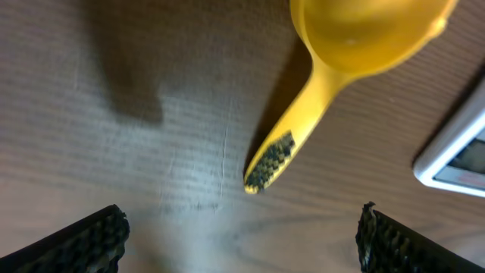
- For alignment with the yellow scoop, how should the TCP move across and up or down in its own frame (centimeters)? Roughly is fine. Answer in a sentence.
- The end effector points straight at the yellow scoop after shifting 6 cm to the right and 6 cm up.
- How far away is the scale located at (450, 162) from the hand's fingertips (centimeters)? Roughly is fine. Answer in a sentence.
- The scale is located 16 cm from the end effector's fingertips.
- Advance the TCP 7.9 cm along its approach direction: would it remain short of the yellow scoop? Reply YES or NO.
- NO
